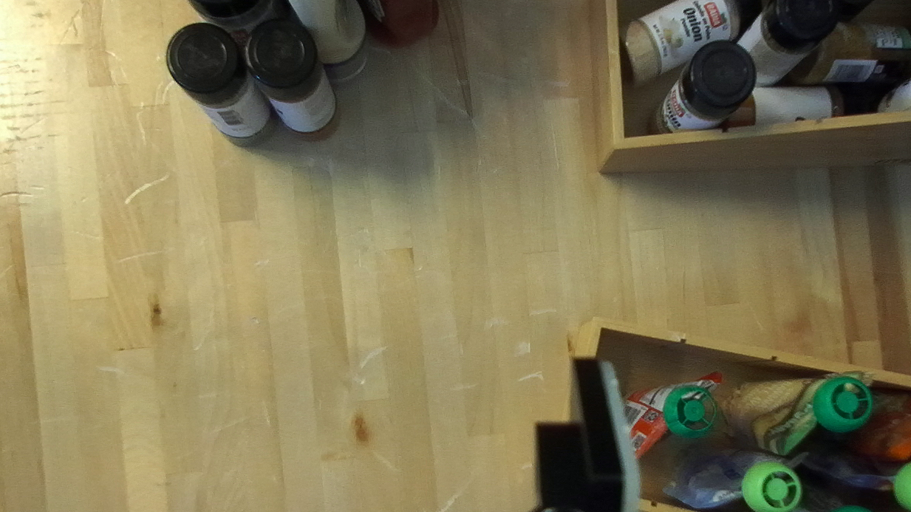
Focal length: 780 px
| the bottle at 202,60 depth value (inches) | 18.9 |
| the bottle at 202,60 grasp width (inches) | 1.5 |
